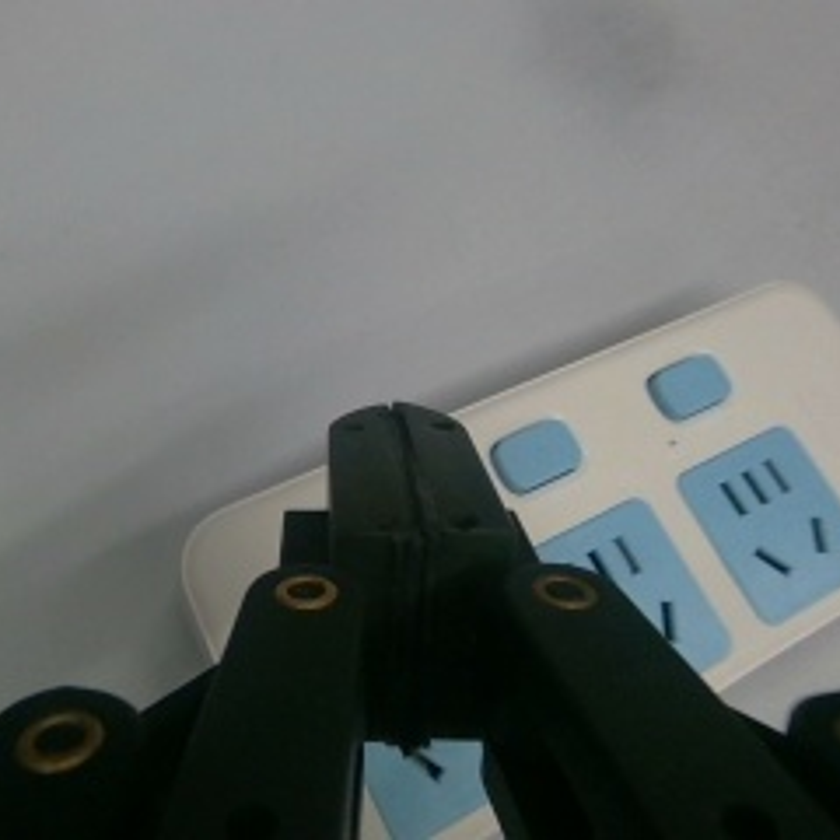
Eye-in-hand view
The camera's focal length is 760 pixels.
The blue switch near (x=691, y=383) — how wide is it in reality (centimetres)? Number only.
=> 1.2
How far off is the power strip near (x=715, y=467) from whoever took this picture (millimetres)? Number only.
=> 159
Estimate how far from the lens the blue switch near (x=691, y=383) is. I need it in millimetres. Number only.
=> 165
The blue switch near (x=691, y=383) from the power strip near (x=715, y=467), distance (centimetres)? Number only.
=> 1.9
